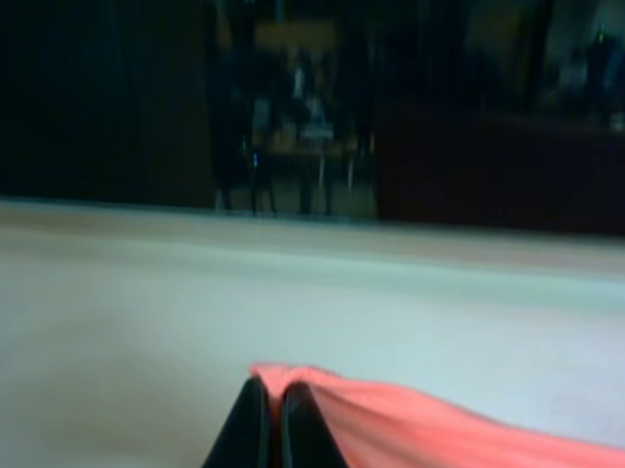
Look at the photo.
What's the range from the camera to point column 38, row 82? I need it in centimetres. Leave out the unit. 57
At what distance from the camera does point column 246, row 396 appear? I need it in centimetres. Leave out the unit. 8
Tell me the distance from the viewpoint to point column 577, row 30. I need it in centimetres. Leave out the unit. 118
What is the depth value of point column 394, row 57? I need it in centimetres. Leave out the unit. 126
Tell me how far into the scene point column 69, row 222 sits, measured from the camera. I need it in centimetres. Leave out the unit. 39
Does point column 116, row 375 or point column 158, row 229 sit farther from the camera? point column 116, row 375
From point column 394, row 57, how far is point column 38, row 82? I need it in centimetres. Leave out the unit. 94
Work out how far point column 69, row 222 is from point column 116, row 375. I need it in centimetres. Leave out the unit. 16
